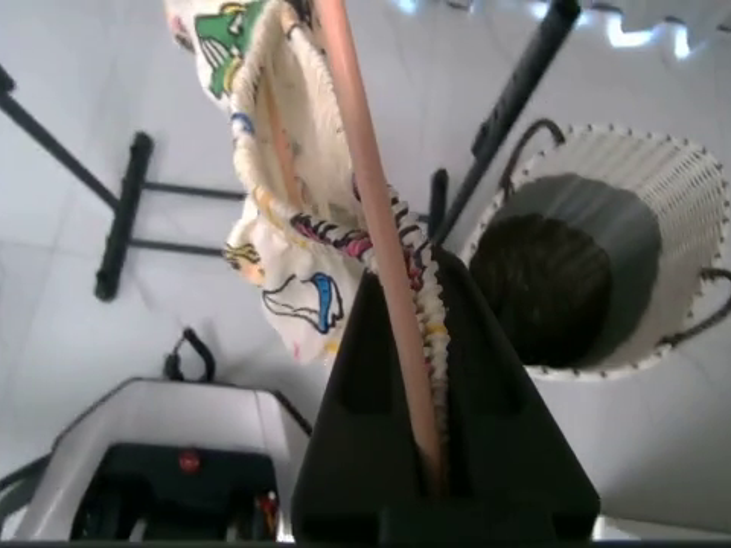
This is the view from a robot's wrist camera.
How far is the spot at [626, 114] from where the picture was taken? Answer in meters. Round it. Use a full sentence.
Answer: Looking through the camera, the spot at [626, 114] is about 1.25 meters away.
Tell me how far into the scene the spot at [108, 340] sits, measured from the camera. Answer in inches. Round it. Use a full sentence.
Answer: The z-distance from the camera to the spot at [108, 340] is 41 inches.
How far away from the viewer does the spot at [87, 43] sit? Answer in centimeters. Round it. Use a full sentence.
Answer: The z-distance from the camera to the spot at [87, 43] is 122 centimeters.
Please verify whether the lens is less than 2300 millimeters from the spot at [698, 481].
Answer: Yes
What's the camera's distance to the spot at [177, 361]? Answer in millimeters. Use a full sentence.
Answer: The spot at [177, 361] lies at roughly 1043 millimeters from the camera.
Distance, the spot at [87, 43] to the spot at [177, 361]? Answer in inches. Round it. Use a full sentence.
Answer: Measured point to point, the spot at [87, 43] and the spot at [177, 361] are 33 inches apart.
